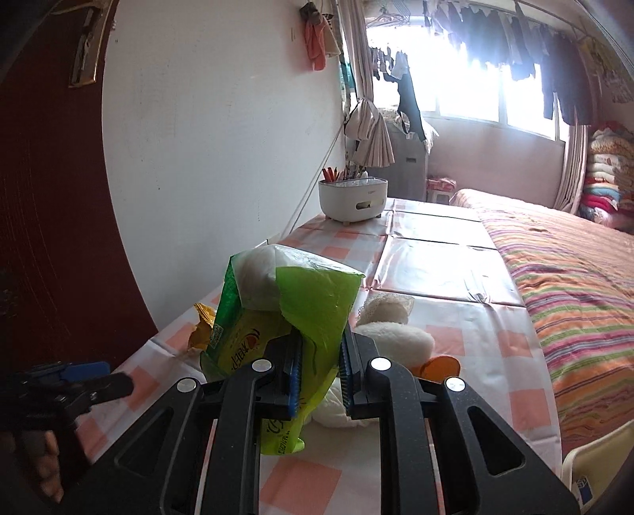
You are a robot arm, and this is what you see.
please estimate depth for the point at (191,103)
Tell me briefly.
The point at (191,103) sits about 476 millimeters away.
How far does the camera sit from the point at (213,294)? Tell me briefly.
Close to 400 millimeters.
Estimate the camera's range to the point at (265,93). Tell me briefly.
723 millimeters, roughly.
